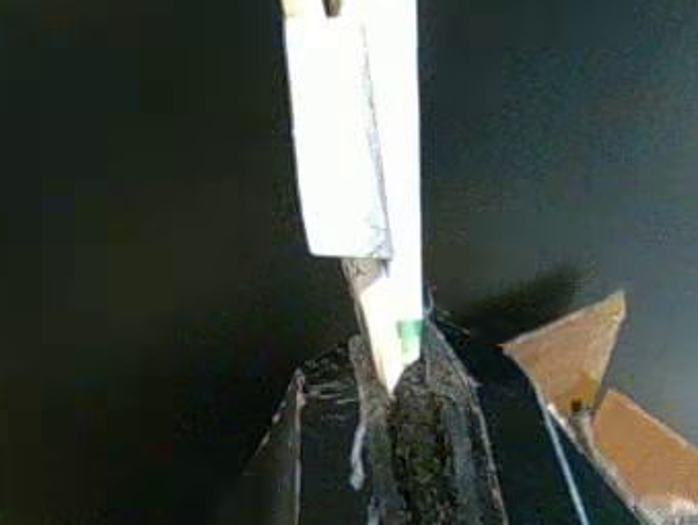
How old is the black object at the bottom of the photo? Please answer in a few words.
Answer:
The photo cannot show that.
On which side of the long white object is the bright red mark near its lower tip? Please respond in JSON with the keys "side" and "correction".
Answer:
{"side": null, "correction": "The mark near the lower tip of the white object is green, not red."}
How far is the spot near (355, 33) from me, looking through this camera?
Answer:
8.2cm.
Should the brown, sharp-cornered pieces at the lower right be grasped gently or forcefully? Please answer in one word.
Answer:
Gently
